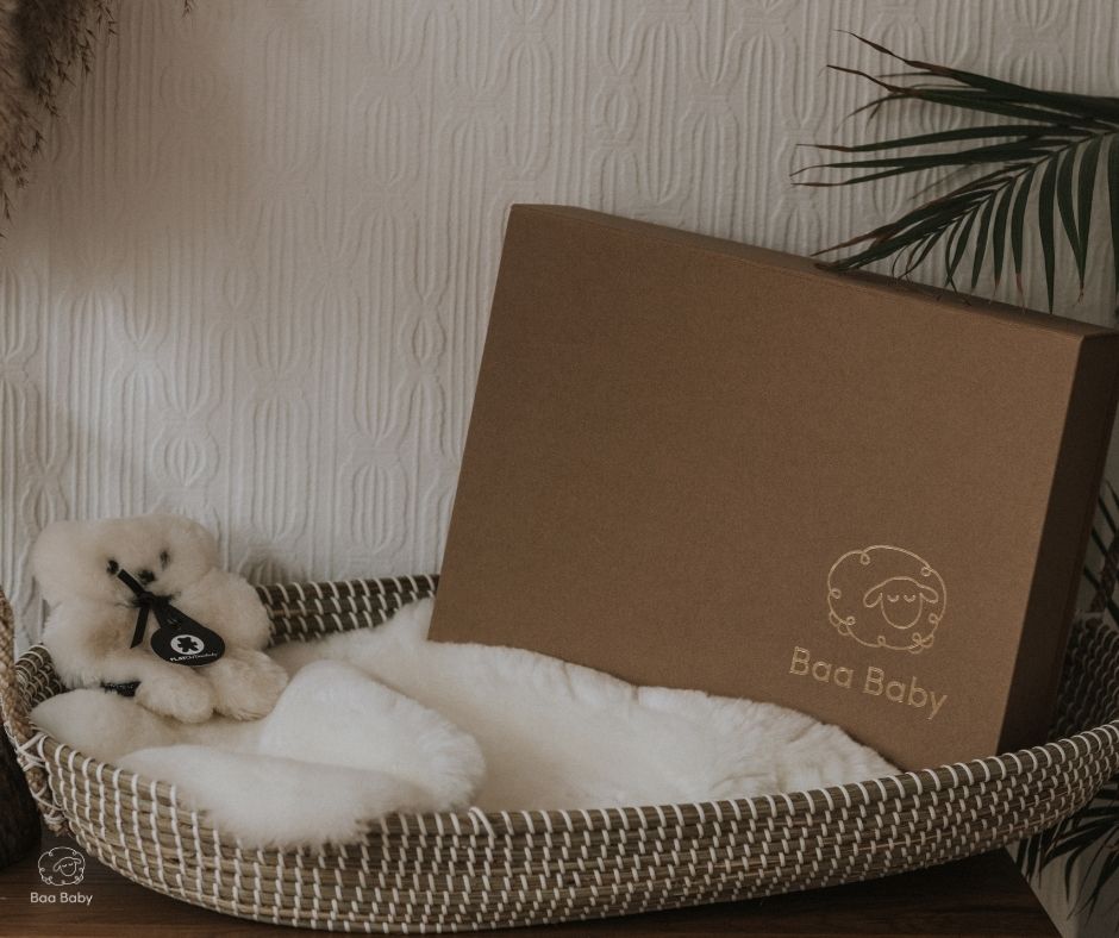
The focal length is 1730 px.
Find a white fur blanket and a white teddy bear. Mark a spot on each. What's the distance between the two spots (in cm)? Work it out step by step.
White fur blanket: pixel (455, 737), depth ~ 113.3 cm
White teddy bear: pixel (155, 617), depth ~ 129.6 cm
Gap across the image ~ 24.3 cm
Depth gap = 129.6 - 113.3 = 16.3 cm
Total distance = sqrt(gap across the image**2 + depth gap**2) = sqrt(24.3**2 + 16.3**2) = 29.3 cm
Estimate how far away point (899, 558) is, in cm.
121.6
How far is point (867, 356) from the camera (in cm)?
122.0
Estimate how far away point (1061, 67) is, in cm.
138.9
